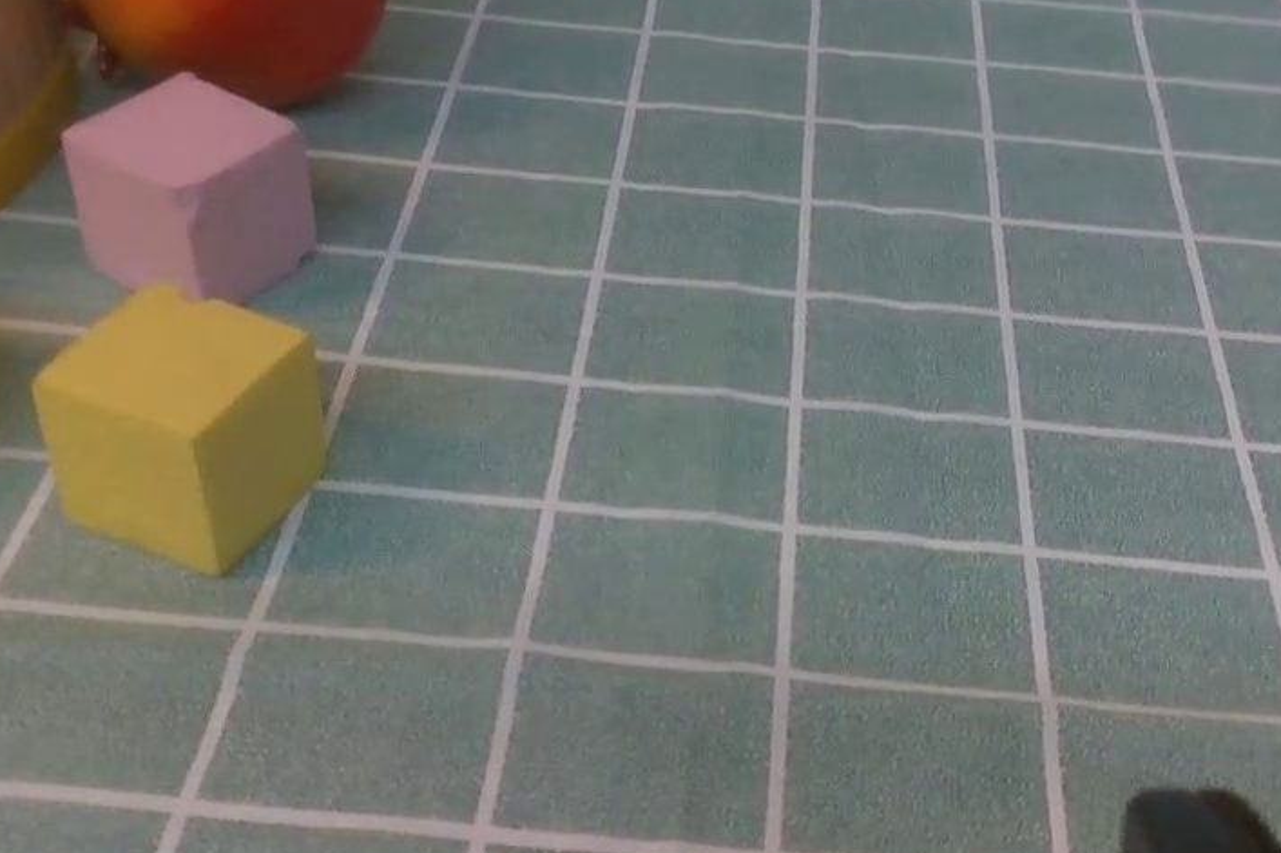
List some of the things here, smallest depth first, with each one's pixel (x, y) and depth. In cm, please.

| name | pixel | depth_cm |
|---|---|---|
| yellow cube | [180, 430] | 27.9 |
| pink cube | [196, 187] | 33.5 |

